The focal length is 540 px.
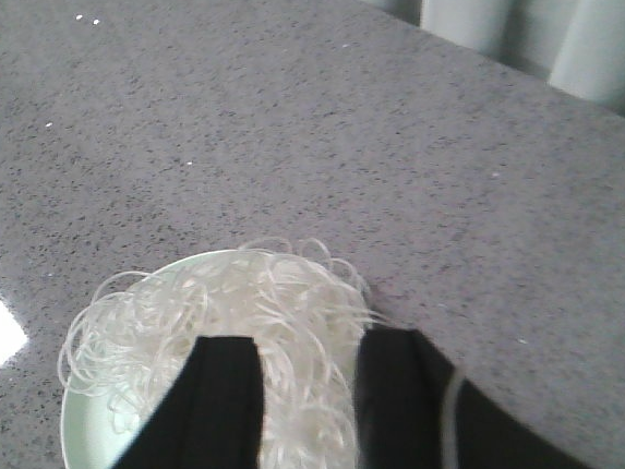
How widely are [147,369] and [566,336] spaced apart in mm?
249

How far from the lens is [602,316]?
33.5cm

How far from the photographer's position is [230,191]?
42.4 cm

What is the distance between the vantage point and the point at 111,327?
33.1 centimetres

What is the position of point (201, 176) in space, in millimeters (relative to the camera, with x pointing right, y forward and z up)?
(-91, 437, 48)

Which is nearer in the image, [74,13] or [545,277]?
[545,277]

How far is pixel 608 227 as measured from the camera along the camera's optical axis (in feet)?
1.205

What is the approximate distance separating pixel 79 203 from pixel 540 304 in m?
0.354

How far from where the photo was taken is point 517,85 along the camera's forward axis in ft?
1.462

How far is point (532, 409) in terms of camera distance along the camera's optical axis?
1.024 ft

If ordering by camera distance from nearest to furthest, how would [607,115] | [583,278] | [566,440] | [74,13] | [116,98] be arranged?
[566,440] < [583,278] < [607,115] < [116,98] < [74,13]

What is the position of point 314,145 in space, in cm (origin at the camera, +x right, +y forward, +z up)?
(0.2, 43.8, 7.3)

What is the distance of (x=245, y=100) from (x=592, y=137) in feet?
0.919

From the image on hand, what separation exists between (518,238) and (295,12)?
319mm

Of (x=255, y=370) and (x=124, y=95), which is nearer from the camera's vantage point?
(x=255, y=370)

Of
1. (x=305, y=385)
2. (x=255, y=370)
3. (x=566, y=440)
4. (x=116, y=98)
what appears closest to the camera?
(x=255, y=370)

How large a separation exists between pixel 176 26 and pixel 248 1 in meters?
0.079

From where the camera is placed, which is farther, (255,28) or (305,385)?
(255,28)

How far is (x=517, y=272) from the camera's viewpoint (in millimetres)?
357

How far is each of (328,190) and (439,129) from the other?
0.338 feet

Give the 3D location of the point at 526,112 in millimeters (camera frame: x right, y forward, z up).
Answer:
(167, 429, 96)

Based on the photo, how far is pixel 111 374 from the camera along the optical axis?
1.097 feet

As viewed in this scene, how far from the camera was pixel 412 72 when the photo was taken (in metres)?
0.469
